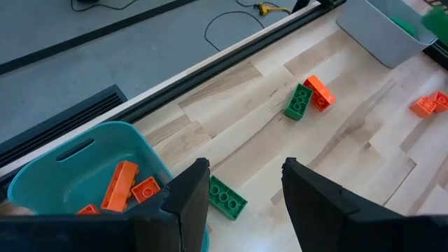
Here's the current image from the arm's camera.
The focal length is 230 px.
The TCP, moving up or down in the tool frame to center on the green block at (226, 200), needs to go six inches down.
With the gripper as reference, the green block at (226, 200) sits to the left.
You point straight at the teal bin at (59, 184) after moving nine inches left and five inches down.
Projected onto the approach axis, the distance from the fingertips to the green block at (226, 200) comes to seven inches.
